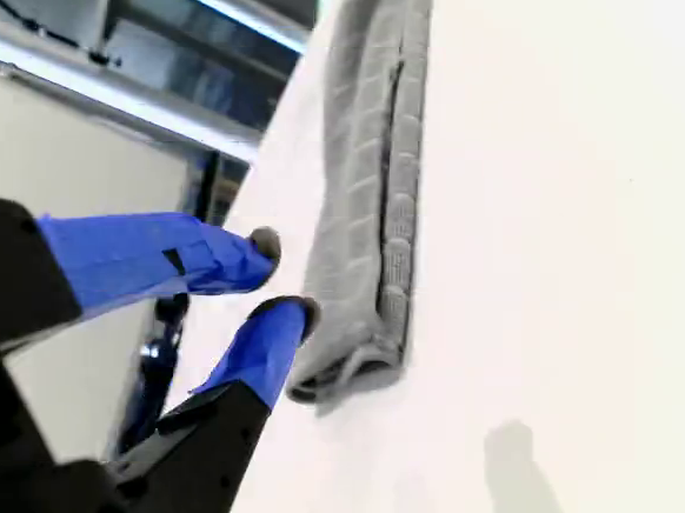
From where the picture was taken, point column 429, row 5 is about 37.0 cm away.
The estimated depth of point column 585, row 273 from the camera is 17.3 cm.
From the lens, point column 683, row 387 is about 13.4 cm away.
The straight-line distance between point column 585, row 273 and point column 225, row 35 is 234.9 cm.
